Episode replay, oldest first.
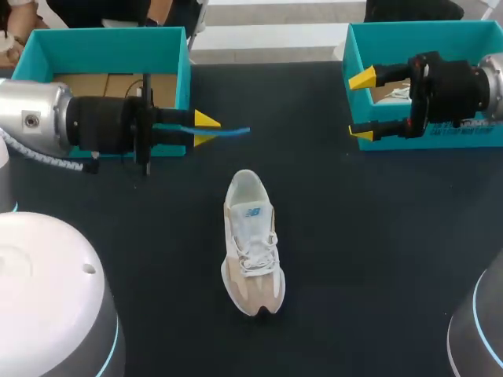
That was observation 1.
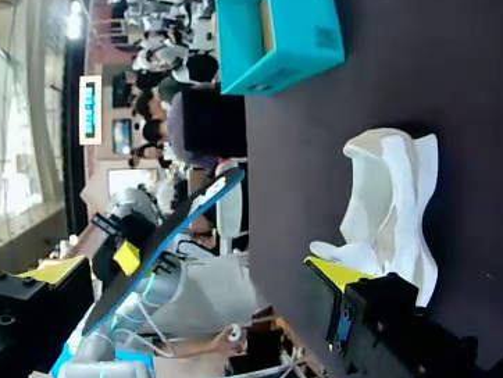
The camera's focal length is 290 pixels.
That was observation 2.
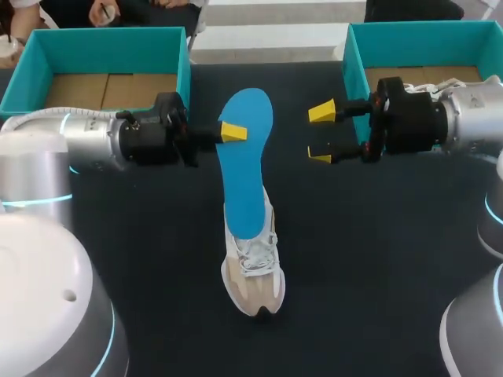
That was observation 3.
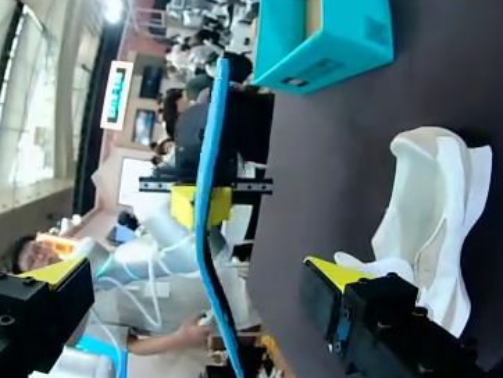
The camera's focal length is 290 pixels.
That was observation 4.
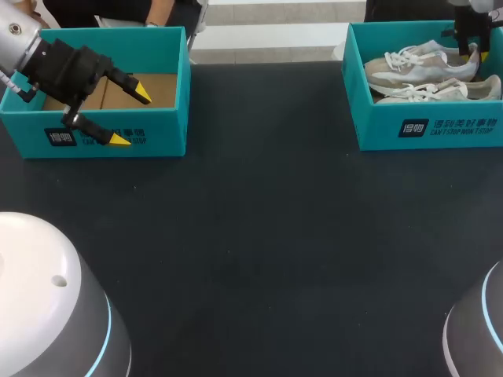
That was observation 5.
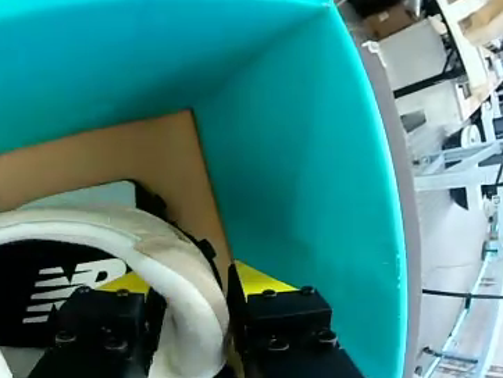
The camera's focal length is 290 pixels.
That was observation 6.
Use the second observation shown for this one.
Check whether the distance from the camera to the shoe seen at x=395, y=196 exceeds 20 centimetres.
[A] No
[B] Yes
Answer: [B] Yes
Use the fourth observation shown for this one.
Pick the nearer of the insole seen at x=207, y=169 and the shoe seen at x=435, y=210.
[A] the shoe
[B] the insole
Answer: [B] the insole
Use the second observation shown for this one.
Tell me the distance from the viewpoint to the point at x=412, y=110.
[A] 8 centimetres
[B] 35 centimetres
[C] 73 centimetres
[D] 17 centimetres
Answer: [B] 35 centimetres
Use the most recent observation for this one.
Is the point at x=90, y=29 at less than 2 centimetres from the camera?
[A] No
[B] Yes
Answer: [A] No
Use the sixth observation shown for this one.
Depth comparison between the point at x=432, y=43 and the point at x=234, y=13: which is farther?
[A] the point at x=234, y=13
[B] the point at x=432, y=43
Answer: [B] the point at x=432, y=43
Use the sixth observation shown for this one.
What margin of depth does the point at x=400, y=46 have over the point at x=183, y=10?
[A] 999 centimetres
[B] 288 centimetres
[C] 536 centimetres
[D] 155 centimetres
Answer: [D] 155 centimetres
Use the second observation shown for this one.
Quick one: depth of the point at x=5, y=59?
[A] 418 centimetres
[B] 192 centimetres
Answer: [A] 418 centimetres
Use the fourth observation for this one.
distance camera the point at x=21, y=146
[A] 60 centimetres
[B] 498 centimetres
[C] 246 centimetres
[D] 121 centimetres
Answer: [B] 498 centimetres
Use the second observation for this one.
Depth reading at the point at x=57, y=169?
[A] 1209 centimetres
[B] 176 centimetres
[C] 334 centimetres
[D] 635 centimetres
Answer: [D] 635 centimetres
